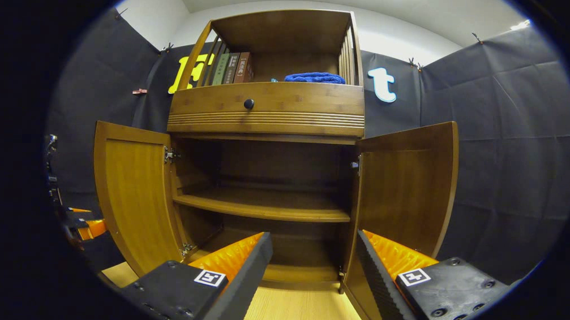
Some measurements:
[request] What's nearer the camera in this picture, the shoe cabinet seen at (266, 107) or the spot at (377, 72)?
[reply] shoe cabinet seen at (266, 107)
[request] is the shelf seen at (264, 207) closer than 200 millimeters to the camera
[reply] No.
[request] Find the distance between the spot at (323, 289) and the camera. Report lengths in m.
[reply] 0.46
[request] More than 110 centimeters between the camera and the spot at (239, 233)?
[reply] No.
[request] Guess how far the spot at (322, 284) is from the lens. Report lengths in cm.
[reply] 46
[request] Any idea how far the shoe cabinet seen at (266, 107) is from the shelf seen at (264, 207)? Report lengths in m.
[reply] 0.32
